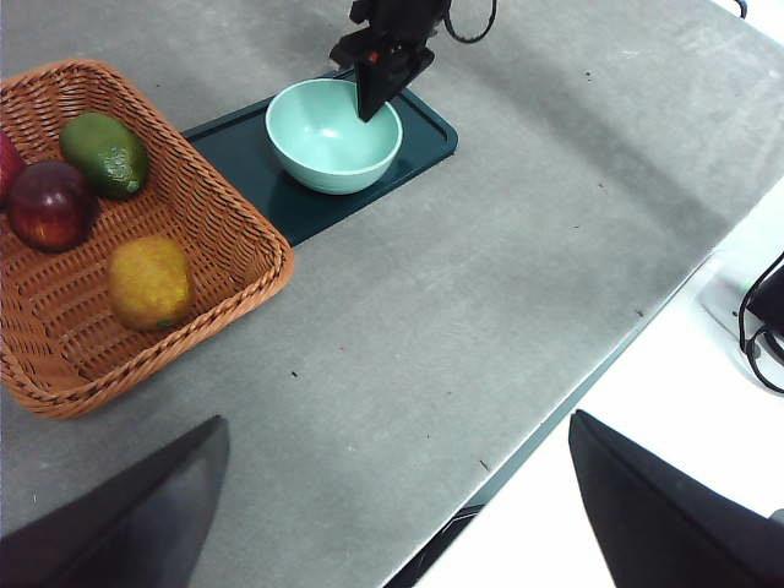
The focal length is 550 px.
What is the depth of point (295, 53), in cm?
63.8
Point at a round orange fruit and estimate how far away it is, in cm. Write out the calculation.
Position in the image: (148, 282)
Endpoints: (140, 238), (157, 327)
Size in the image = √((157 − 140)² + (327 − 238)²) = 91 px
Physical size ≈ 6.6 cm
Distance from the camera = focal length × physical size / size in the image = 550 × 6.6 / 91 = 39.9 cm
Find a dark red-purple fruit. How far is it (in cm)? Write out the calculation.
Position in the image: (50, 205)
Endpoints: (33, 246), (68, 164)
Size in the image = √((68 − 33)² + (246 − 164)²) = 89 px
Physical size ≈ 6.6 cm
Distance from the camera = focal length × physical size / size in the image = 550 × 6.6 / 89 = 40.8 cm
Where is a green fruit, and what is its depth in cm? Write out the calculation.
Position in the image: (104, 153)
Endpoints: (76, 117), (138, 190)
Size in the image = √((138 − 76)² + (190 − 117)²) = 96 px
Physical size ≈ 7.3 cm
Distance from the camera = focal length × physical size / size in the image = 550 × 7.3 / 96 = 41.8 cm
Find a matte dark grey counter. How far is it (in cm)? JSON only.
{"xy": [491, 282], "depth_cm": 50.8}
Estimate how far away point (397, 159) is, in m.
0.569
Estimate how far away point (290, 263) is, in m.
0.407
